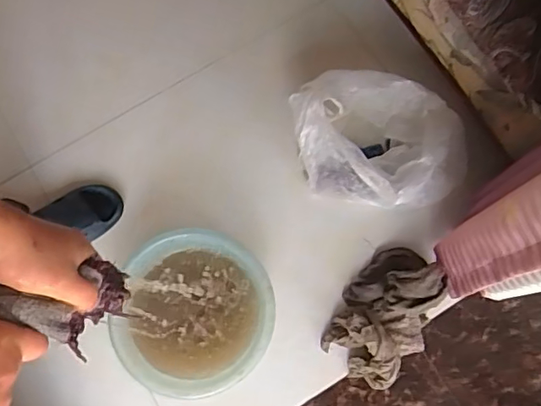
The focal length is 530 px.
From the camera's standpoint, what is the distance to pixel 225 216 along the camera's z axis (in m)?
1.125

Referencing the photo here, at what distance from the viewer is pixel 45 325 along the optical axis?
41.8 cm

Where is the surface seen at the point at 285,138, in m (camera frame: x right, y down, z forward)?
(0.032, -0.142, 1.154)

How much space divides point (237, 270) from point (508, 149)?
1.915 ft

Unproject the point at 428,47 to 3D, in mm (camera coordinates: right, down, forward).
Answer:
(336, -331, 1122)

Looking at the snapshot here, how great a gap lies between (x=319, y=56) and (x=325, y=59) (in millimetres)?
17

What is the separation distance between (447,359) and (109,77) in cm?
125.2

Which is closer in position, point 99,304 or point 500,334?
point 99,304

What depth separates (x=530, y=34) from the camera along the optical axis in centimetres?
79.4

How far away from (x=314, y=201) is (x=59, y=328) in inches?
29.54

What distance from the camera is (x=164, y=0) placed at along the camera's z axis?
1608 mm

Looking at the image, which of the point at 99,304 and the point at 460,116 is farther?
the point at 460,116

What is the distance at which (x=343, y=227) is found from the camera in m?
1.124

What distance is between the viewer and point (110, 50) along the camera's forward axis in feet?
5.384

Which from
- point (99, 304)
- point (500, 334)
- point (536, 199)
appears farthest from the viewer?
point (500, 334)

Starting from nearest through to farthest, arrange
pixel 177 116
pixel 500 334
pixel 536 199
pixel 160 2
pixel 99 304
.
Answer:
pixel 99 304
pixel 536 199
pixel 500 334
pixel 177 116
pixel 160 2

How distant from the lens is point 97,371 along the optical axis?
106.6 centimetres

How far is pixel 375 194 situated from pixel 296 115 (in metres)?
0.230

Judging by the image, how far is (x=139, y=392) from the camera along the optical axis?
1063 millimetres

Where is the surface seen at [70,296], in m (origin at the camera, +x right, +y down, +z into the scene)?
(-0.162, 0.076, 0.427)

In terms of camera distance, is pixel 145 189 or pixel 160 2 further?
pixel 160 2

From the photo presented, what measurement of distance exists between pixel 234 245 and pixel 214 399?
0.310 metres

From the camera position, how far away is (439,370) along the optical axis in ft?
3.437
